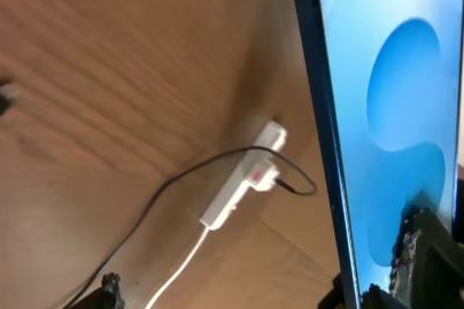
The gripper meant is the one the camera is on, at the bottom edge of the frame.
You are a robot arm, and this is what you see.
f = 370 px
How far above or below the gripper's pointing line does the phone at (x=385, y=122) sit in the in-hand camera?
up: 4 centimeters
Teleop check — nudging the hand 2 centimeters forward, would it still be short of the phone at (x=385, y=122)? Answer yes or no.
yes
